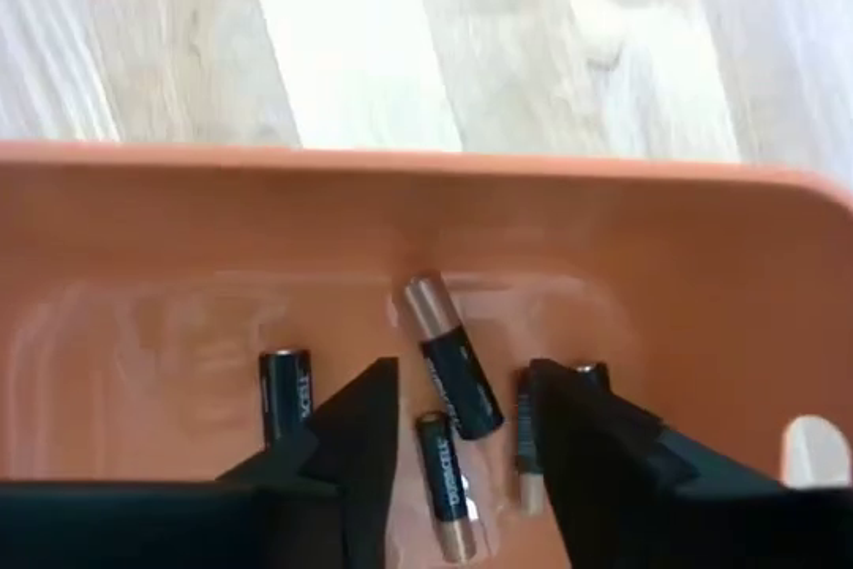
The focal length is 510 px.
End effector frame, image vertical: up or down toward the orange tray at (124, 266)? up
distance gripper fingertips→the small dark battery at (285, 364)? 6 cm
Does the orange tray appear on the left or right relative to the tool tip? left
